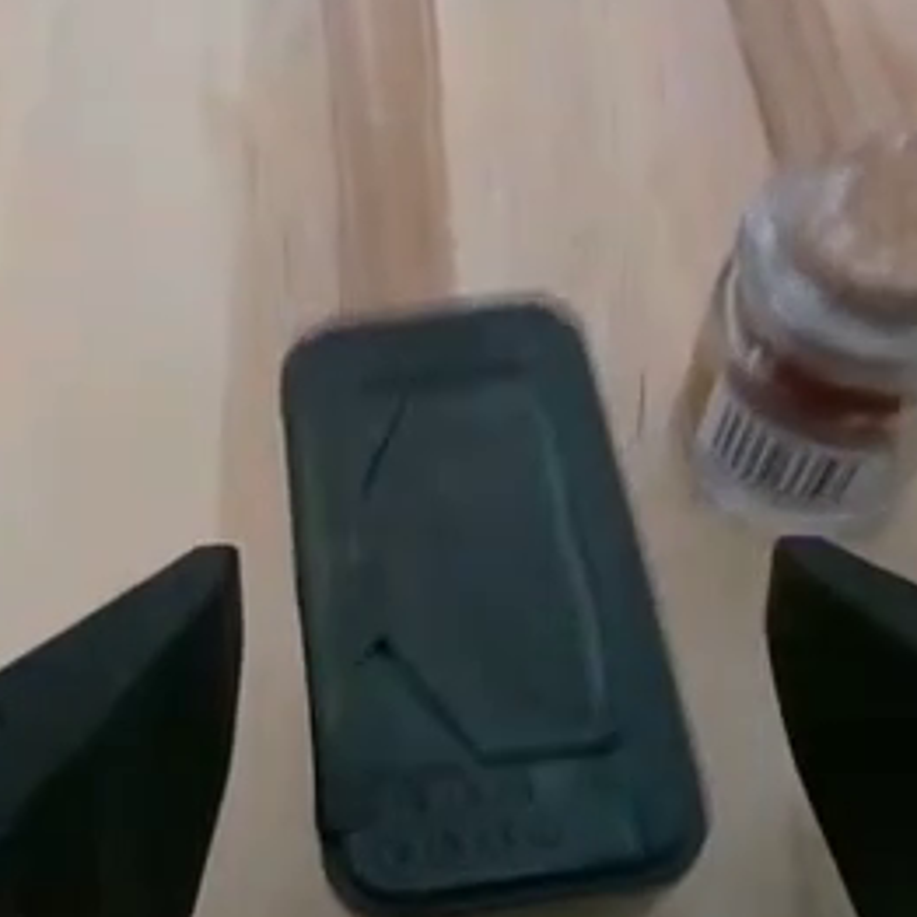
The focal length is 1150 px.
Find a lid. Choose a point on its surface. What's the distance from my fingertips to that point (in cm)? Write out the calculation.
Where the fingertips would meet: pixel (521, 596), depth: about 10.9 cm
Lid: pixel (505, 768), depth: about 9.2 cm
Ahead = object depth - fingertip depth = 9.2 - 10.9 = -1.7 cm
Right of the fingertips: about -0.3 cm
Down from the fingertips: about 1.1 cm
Straight-line distance = sqrt(ahead^2 + right^2 + down^2) = sqrt((-1.7)^2 + (-0.3)^2 + 1.1^2) = 2.0 cm
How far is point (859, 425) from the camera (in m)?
0.164
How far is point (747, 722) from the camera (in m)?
0.176
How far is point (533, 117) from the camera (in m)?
0.250
